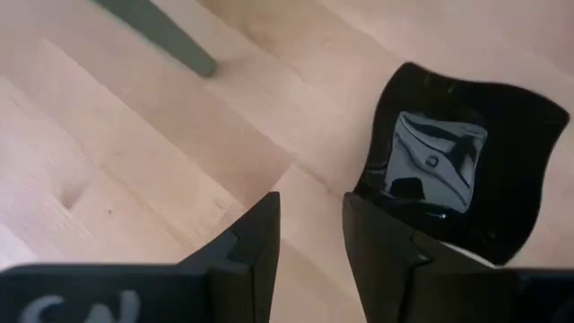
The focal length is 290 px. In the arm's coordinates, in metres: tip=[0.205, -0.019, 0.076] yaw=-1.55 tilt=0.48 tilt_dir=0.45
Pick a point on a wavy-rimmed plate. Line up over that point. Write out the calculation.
Wavy-rimmed plate: pixel (457, 170)
Where the gripper would land: (330, 198)
Error right in the image ≈ 0.074 m
Error up in the image ≈ 0.017 m
Image right, in the arm's axes = (cos(yaw), sin(yaw)) = (cos(-1.55), sin(-1.55)) = (0.021, -1.000)
Image up, in the arm's axes = (-sin(yaw), cos(yaw)) = (1.000, 0.021)
Move = error right * image right + error up * image up = 0.074 * (0.021, -1.000) + 0.017 * (1.000, 0.021) = (0.019, -0.074) m
Goal = tip + move = (0.205, -0.019) + (0.019, -0.074) = (0.224, -0.093) m
Length of the move = sqrt(0.019^2 + (-0.074)^2) = 0.076 m
Lined up to begin with (within 0.02 m)? 0.076 >= 0.02, so no
